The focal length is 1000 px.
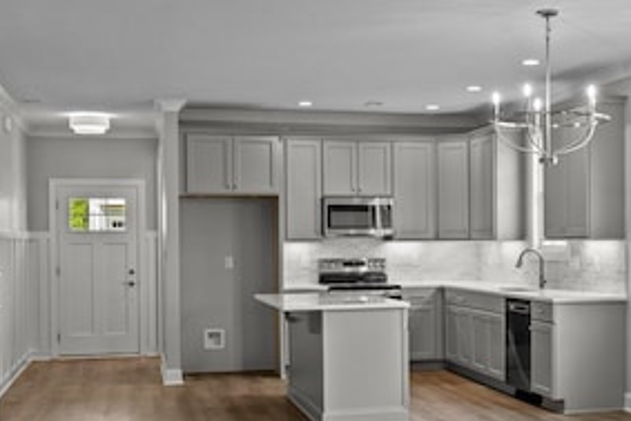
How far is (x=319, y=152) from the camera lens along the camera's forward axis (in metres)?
9.88

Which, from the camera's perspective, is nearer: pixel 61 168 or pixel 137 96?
pixel 137 96

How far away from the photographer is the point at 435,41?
6.47 metres

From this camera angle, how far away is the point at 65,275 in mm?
11423

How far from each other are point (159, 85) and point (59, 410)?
8.78 ft

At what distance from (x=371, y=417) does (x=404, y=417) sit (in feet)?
0.80

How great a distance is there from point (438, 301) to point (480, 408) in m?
2.44

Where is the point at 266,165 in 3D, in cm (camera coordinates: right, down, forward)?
(-46, -43, 977)

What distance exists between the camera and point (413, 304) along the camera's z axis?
9.91 meters

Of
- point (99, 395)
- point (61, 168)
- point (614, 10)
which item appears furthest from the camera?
point (61, 168)

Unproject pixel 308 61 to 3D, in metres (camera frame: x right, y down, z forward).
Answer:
(-0.04, -1.07, 7.24)

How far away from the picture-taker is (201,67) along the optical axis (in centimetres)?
751

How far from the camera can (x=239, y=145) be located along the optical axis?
31.9 feet

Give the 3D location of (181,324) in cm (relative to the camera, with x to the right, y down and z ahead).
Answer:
(-129, 111, 997)

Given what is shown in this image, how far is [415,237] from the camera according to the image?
10.1 meters

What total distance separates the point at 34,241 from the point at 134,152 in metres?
1.46

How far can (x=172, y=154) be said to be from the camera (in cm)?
931

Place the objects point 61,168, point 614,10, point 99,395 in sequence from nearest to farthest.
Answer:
point 614,10 < point 99,395 < point 61,168

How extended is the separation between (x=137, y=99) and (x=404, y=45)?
326cm

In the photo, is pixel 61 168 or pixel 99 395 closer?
pixel 99 395

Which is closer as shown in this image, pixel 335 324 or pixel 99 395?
pixel 335 324

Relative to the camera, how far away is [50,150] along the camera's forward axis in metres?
11.4

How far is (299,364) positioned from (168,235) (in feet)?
6.98
